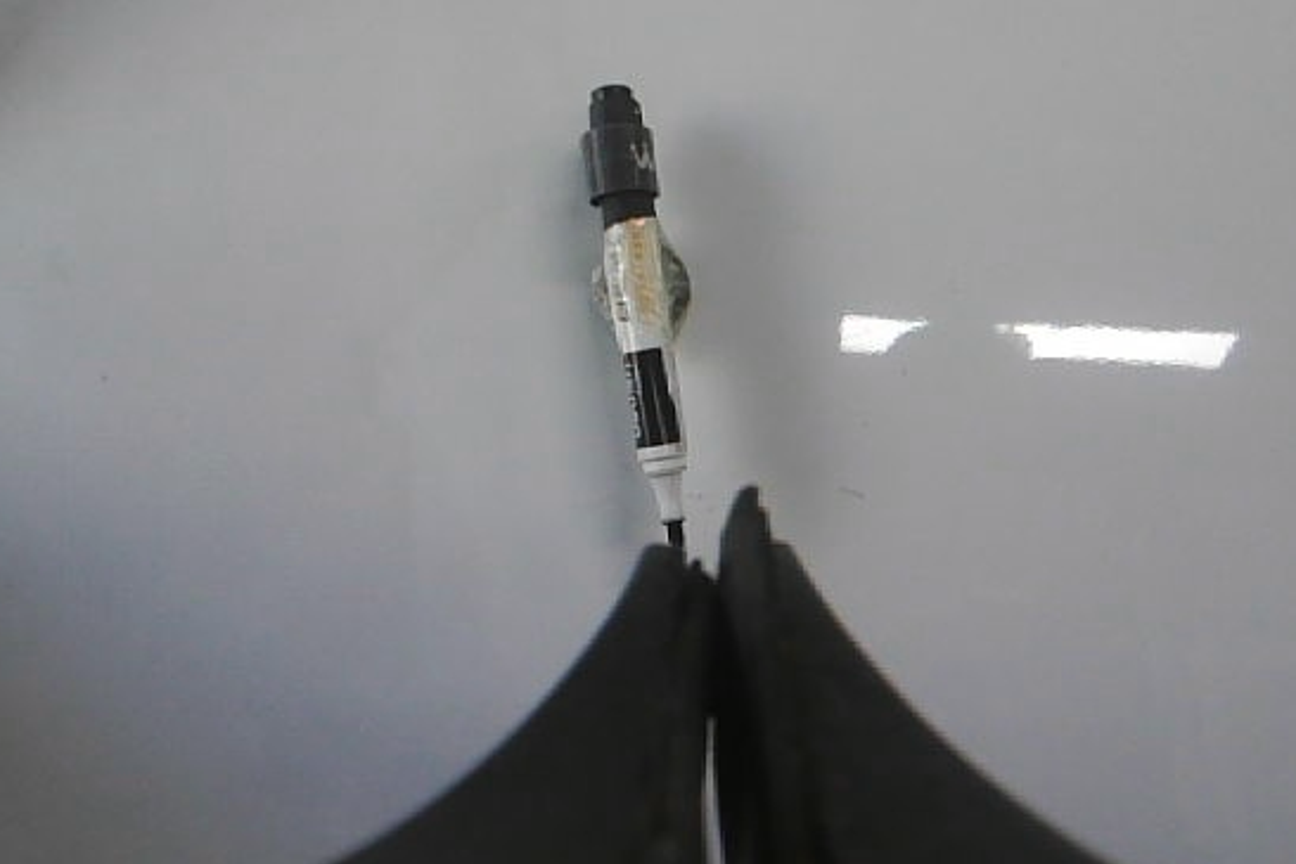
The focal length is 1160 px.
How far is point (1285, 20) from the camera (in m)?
0.365
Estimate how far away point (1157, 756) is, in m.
0.348
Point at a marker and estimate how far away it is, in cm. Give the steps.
Pixel: (643, 271)
Edge pixels: (606, 86), (682, 476)
Span in the image = sqrt((682 - 606)^2 + (476 - 86)^2) = 397 px
True span: about 11.6 cm
Distance from the camera = focal length * true span / span in the image = 1160 * 11.6 / 397 = 33.9 cm
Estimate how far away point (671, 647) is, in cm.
10.0
